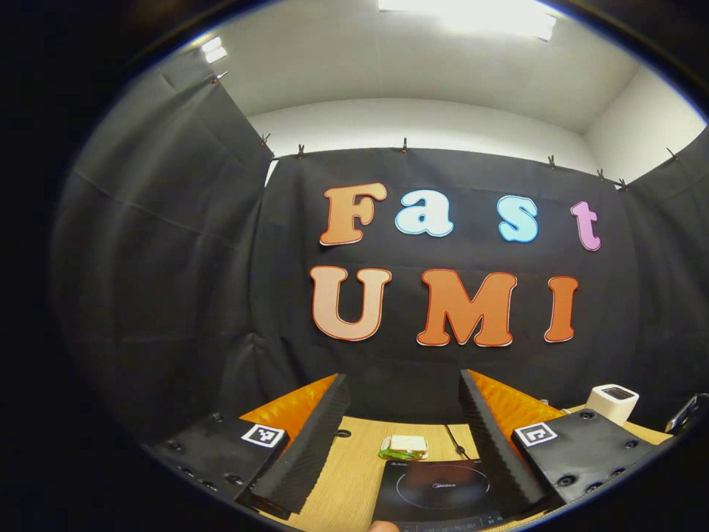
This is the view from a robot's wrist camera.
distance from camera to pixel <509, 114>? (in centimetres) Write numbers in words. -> One hundred fifty-eight centimetres.
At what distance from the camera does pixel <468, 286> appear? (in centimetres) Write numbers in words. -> Seventy-five centimetres.
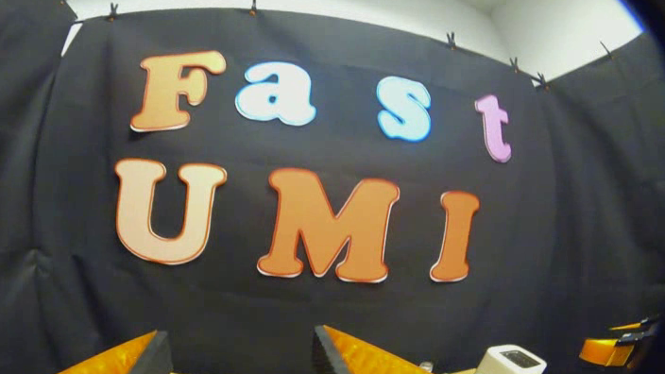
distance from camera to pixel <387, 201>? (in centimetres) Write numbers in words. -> Eighty centimetres.
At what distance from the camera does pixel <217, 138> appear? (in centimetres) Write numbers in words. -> Seventy-three centimetres.
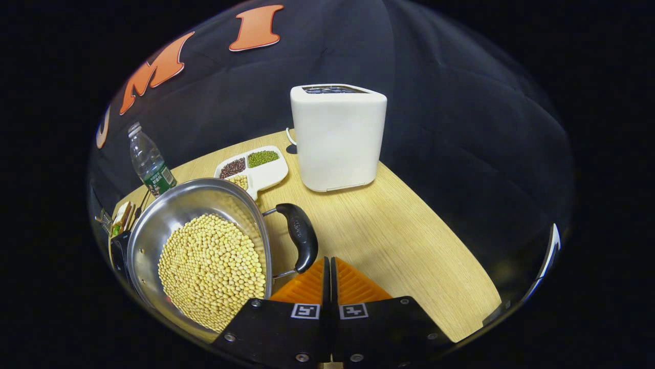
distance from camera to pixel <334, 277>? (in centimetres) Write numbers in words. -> Ten centimetres.
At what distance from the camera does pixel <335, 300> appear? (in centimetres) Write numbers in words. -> Seven centimetres.
